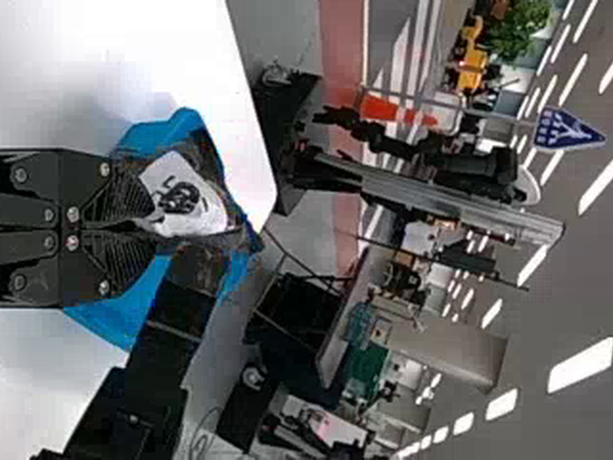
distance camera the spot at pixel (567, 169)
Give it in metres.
The distance from the camera to the spot at pixel (567, 169) is 6.69 m.

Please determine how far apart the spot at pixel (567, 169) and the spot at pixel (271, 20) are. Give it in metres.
The spot at pixel (271, 20) lies at a distance from the spot at pixel (567, 169) of about 6.32 m.

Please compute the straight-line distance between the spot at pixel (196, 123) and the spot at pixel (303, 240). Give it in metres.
Taking depth into account, the spot at pixel (196, 123) and the spot at pixel (303, 240) are 3.63 m apart.

